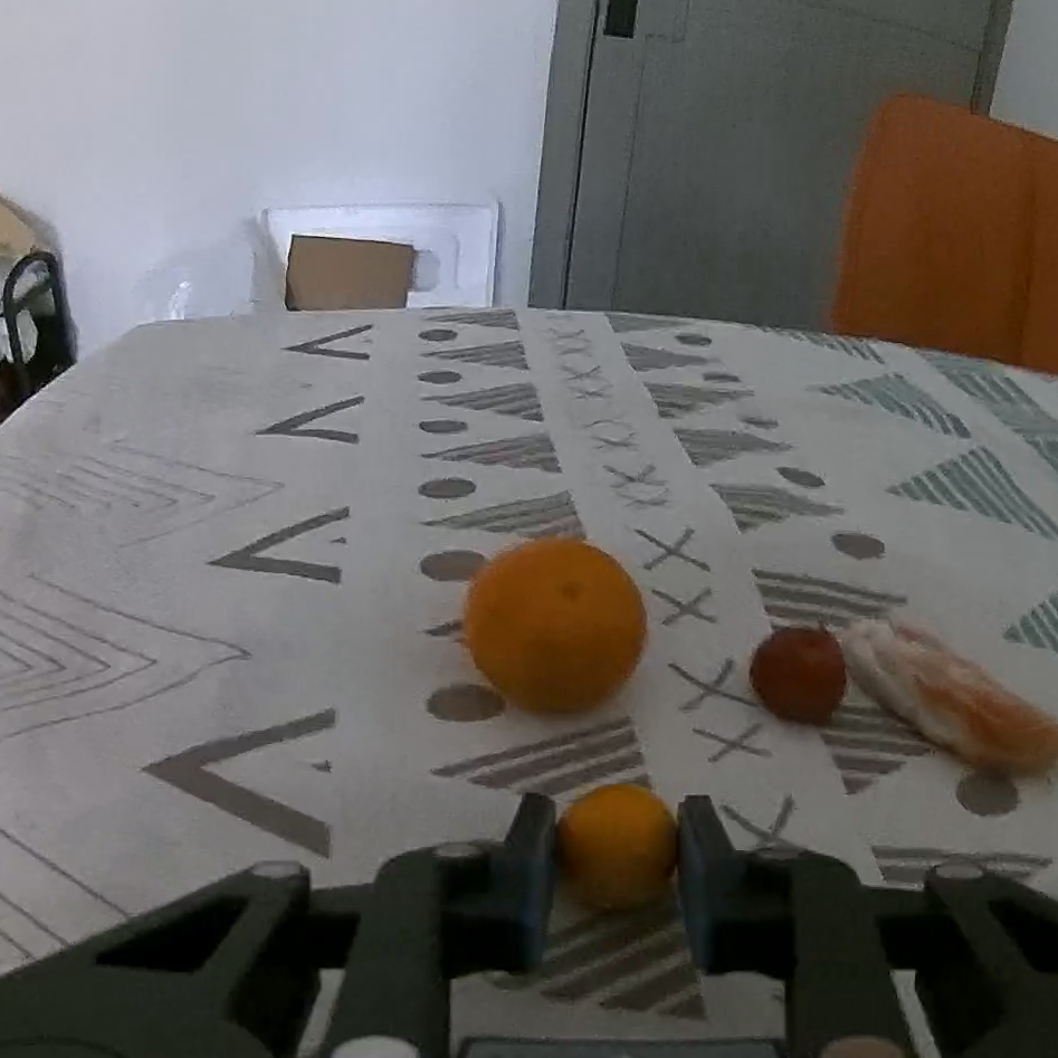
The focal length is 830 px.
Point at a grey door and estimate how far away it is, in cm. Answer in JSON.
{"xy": [785, 85], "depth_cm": 132.2}
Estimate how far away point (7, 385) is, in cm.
124.3
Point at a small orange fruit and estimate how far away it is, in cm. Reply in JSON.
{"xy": [617, 842], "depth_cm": 13.3}
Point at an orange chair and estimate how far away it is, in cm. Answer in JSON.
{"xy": [1031, 251], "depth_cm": 66.9}
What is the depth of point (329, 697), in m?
0.19
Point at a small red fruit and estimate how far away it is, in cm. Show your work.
Location: (798, 673)
Edges: (749, 675), (847, 675)
Size in pixels = 847 - 749 = 98 px
True size: about 2.5 cm
Depth = focal length * true size / size in pixels = 830 * 2.5 / 98 = 21.2 cm
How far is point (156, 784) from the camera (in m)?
0.16
